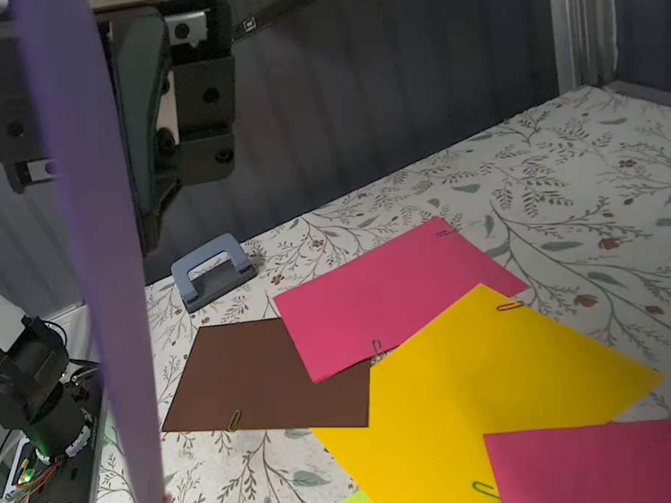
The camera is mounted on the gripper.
Prompt: Range to the point at (43, 354) in centimetres? Tell me briefly.
Response: Depth: 43.8 cm.

Prompt: Estimate the extra distance from the camera to the table seen at (637, 176) compared with the point at (598, 352). Give it in centimetres. Answer in a sentence.
Response: The gap is 15.7 cm.

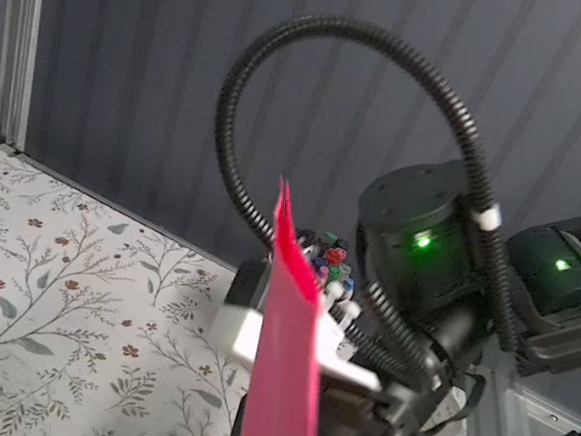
Prompt: Range to the point at (192, 271) in centimetres? Tell me briefly.
Response: Depth: 71.2 cm.

